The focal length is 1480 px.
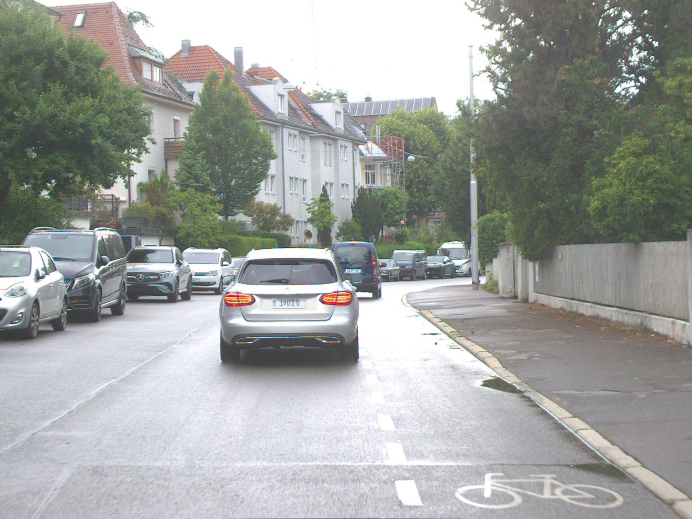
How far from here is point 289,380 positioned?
17.2 meters

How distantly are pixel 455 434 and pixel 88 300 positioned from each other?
59.2ft

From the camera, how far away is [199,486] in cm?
959

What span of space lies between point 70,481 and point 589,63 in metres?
16.9

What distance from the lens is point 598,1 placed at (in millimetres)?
22683

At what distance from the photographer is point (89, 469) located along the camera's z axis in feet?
33.7

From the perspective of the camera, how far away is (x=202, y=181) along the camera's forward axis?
76.2 m

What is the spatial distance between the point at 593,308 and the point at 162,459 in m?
17.0

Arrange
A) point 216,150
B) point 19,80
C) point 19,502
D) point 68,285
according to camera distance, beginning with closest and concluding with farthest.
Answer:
point 19,502
point 68,285
point 19,80
point 216,150

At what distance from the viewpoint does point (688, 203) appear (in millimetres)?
21284

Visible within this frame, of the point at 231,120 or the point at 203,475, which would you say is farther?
the point at 231,120

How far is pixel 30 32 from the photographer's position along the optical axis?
44116mm

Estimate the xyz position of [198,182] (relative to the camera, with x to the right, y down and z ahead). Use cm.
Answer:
(-757, -393, 7617)

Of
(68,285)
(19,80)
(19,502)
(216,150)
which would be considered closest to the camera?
(19,502)

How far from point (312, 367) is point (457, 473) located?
7.72m

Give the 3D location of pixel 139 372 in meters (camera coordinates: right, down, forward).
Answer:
(-2.54, 1.37, 18.13)

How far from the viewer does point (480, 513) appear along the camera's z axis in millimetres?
8686

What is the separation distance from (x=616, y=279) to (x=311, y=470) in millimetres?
15151

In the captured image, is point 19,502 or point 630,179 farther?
point 630,179

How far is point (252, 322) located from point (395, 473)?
7.82m

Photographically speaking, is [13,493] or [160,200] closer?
[13,493]

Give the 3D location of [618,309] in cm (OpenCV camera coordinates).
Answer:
(454, 82, 2467)

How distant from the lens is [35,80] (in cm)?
4305
